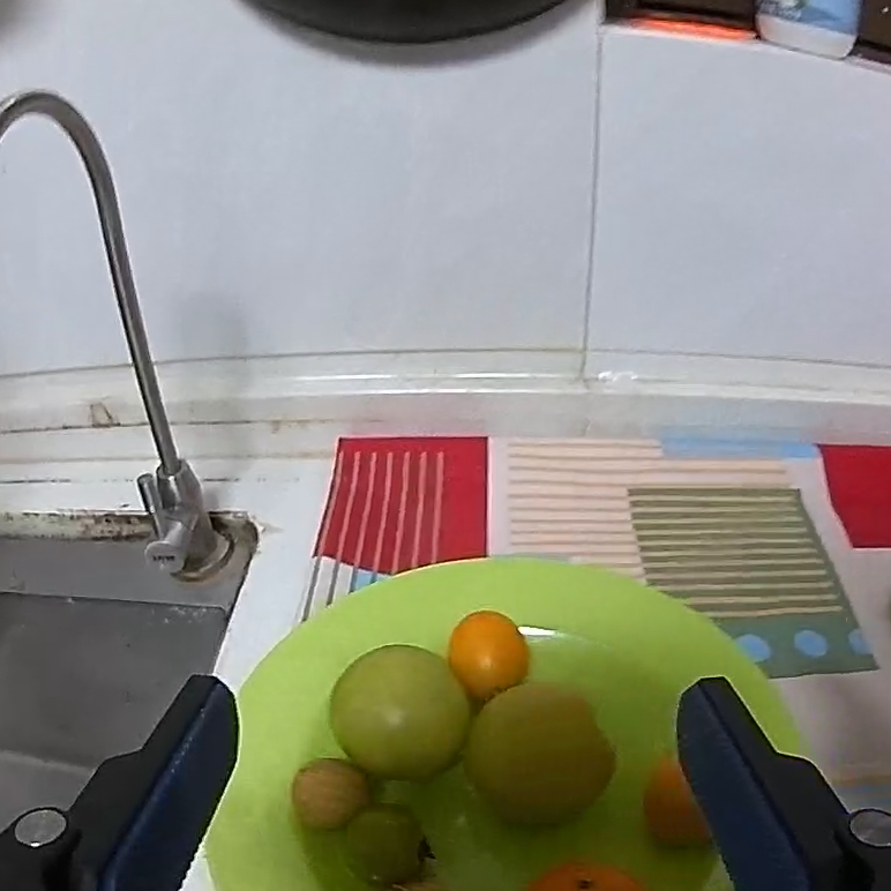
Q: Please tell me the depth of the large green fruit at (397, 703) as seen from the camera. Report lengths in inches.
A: 9 in
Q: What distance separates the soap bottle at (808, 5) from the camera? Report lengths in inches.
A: 11 in
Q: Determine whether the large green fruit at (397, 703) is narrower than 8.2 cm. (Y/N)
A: Y
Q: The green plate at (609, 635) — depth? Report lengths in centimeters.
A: 30 cm
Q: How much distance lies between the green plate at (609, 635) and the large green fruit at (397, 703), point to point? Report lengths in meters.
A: 0.11 m
